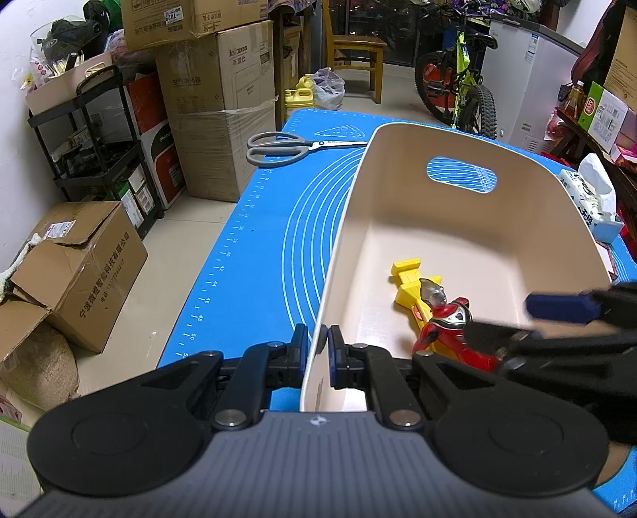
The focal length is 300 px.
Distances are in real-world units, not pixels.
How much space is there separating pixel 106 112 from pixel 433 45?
2.751 meters

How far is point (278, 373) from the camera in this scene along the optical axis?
9.8 centimetres

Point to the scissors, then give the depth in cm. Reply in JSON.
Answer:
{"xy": [294, 147], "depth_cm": 43.2}

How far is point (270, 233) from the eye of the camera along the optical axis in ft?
1.063

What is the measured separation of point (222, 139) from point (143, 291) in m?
0.537

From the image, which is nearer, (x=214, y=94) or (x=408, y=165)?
(x=408, y=165)

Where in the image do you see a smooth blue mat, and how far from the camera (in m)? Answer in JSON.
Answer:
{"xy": [262, 239], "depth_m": 0.318}

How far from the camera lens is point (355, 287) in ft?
0.883

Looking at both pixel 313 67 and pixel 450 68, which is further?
pixel 313 67

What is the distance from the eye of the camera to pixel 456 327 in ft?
0.612

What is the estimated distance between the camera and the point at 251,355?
9.6 centimetres

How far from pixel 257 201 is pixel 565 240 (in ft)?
1.136

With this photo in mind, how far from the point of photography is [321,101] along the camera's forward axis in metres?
1.542

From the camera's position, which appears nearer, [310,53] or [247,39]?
[247,39]

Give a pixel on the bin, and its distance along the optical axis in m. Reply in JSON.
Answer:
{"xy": [458, 223], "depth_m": 0.317}

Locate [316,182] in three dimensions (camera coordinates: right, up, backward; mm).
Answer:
(-5, 104, -387)

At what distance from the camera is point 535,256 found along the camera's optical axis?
0.827ft

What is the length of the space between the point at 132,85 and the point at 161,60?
0.385 feet

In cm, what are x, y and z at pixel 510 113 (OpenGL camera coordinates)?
(100.2, 77.0, -118.8)

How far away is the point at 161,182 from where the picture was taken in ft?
3.153
